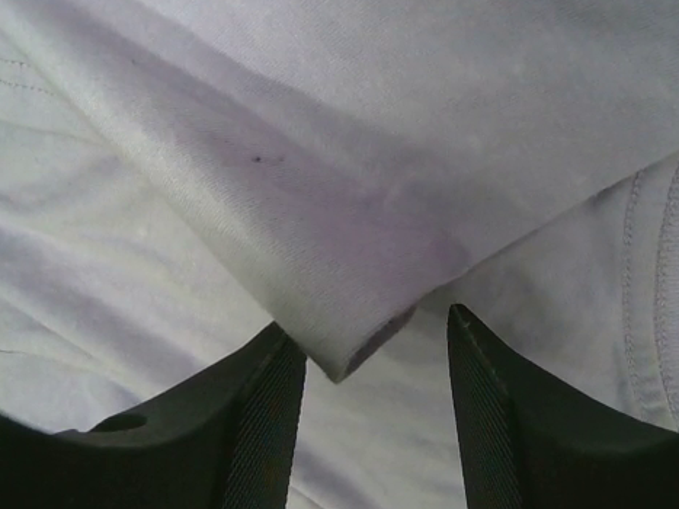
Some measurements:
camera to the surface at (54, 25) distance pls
I'd say 14.2 cm.
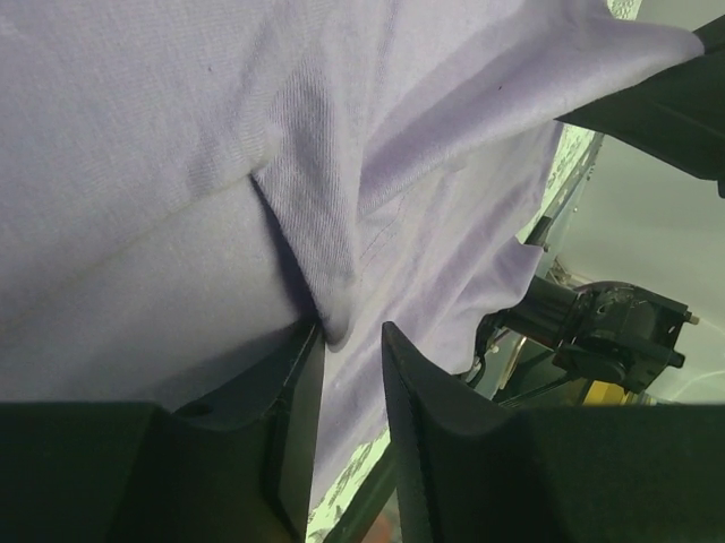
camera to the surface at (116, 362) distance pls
I'd say 9.3 cm.
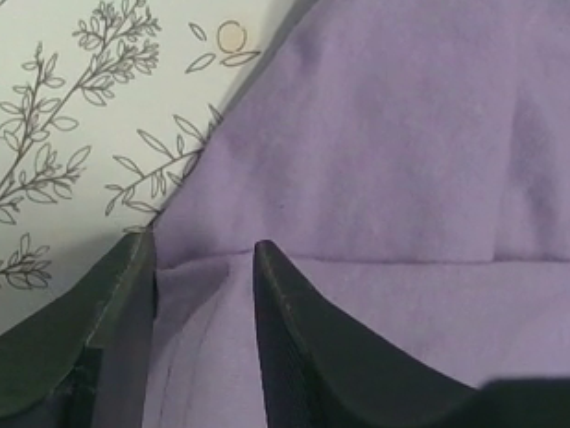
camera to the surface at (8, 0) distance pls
I'd say 12.8 cm.
